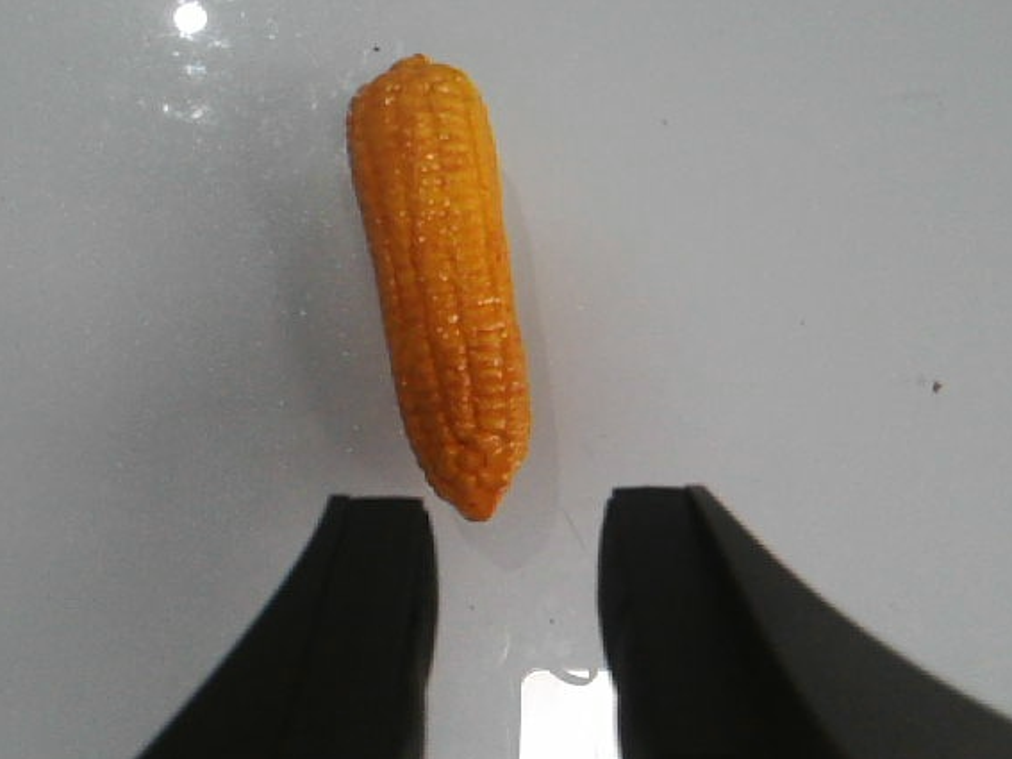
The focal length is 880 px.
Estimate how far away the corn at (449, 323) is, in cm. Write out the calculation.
Real size ≈ 13.7 cm
Edge pixels: (407, 57), (480, 519)
Apparent size = √((480 − 407)² + (519 − 57)²) = 468 px
Depth = focal length × real size ÷ apparent size = 880 × 13.7 ÷ 468 = 25.8 cm
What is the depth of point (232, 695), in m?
0.07
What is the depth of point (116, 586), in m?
0.26
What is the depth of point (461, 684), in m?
0.26
